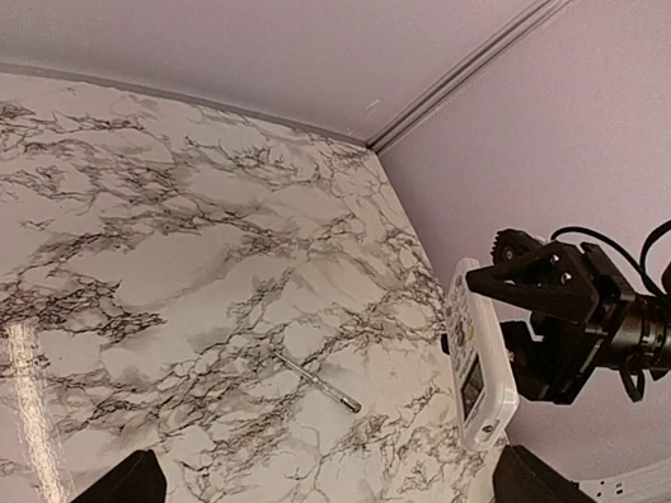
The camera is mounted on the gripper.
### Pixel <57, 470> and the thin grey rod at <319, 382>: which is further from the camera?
The thin grey rod at <319, 382>

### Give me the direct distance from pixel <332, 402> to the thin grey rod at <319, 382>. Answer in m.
0.030 metres

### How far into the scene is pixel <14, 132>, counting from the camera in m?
0.351 metres

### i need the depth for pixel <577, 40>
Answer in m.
0.654 metres

